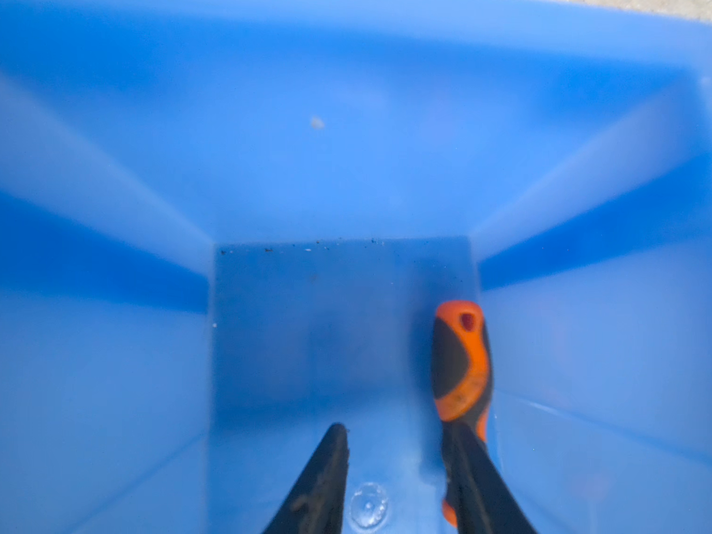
Operator: How far ahead along the tool axis is the screwdriver @ (461,361) from the TCP?
A) 0.02 m
B) 0.03 m
C) 0.05 m
Robot: B
Operator: Which way should the end effector shift to line up with the screwdriver @ (461,361), left or right?
A) right
B) left
Robot: A
